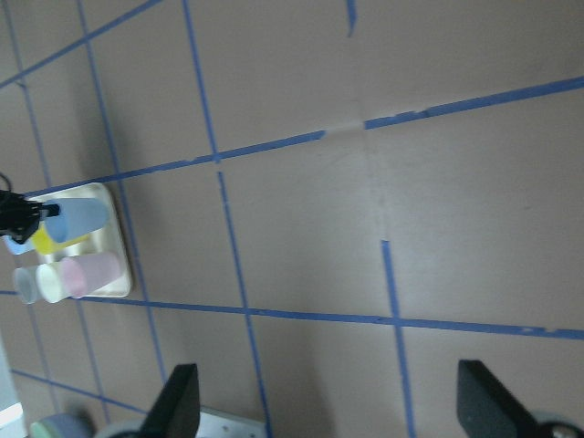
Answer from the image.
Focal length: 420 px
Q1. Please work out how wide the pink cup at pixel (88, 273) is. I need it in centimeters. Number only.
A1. 6.6

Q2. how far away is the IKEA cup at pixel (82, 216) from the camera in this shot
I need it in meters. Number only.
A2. 0.729

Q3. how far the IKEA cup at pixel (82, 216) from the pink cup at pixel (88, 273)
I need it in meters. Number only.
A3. 0.099

